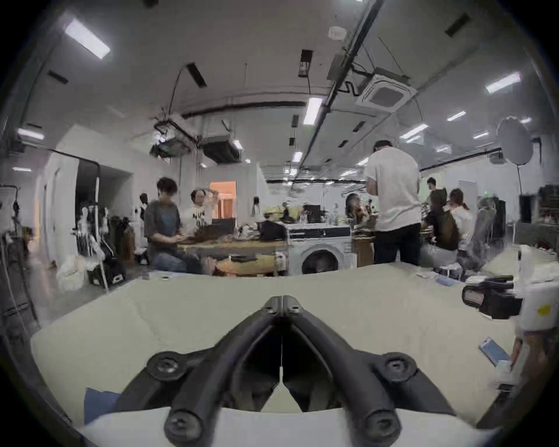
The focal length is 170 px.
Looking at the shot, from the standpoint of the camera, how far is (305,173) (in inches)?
331.01

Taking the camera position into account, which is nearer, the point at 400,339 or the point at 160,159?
the point at 400,339

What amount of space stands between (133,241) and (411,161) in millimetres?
5709

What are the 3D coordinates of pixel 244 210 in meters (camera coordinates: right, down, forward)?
(-1.371, -0.536, 6.307)

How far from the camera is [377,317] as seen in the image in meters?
0.499

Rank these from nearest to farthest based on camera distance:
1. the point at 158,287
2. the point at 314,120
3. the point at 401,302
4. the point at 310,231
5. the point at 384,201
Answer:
the point at 401,302 → the point at 158,287 → the point at 384,201 → the point at 310,231 → the point at 314,120

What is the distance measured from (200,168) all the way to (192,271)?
567.5 cm

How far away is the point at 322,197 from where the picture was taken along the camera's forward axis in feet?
28.195

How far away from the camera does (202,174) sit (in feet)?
19.689

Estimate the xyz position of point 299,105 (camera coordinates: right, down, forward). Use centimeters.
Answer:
(49.0, -293.7, 341.4)

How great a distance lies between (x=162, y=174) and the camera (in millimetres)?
4653

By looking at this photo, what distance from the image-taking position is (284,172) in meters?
8.338

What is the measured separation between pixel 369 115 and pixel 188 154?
7.661 m

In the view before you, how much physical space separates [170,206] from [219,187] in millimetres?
4920

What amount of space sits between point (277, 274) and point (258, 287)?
0.685 m

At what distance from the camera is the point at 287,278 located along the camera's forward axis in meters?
1.041

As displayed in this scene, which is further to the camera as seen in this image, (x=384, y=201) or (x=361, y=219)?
(x=361, y=219)

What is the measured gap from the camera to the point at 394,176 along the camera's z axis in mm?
1082

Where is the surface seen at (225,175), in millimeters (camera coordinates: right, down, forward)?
(-2160, -1905, 6159)

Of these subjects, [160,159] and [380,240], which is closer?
[380,240]

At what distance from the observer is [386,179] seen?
1.119m

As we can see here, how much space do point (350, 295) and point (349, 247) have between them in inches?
31.13

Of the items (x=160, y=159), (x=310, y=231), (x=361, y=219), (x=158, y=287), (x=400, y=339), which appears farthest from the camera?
(x=160, y=159)
